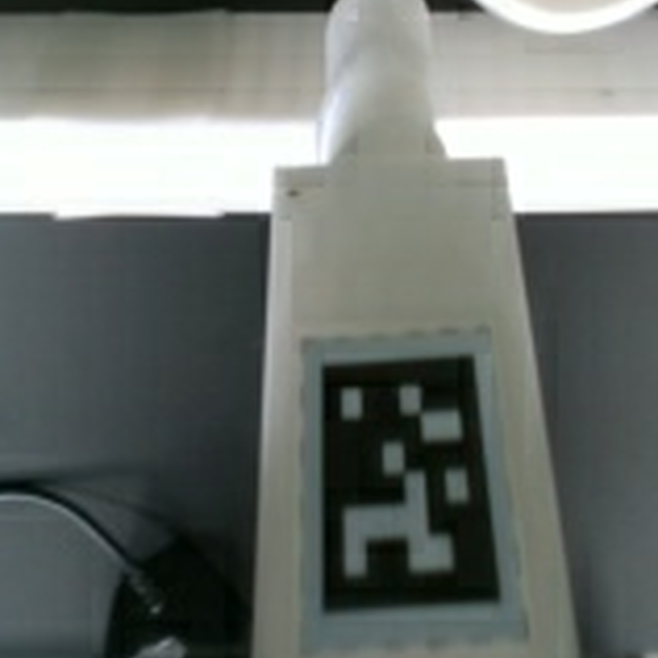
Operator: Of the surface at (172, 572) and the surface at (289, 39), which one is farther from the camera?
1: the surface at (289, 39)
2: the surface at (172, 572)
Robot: 2: the surface at (172, 572)
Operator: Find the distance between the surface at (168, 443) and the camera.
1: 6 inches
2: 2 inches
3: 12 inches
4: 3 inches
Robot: 3: 12 inches
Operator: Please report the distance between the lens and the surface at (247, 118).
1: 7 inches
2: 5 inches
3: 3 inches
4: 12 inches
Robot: 1: 7 inches
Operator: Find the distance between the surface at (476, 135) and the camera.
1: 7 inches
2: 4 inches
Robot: 1: 7 inches
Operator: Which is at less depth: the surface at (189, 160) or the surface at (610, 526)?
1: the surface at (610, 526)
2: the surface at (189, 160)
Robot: 2: the surface at (189, 160)
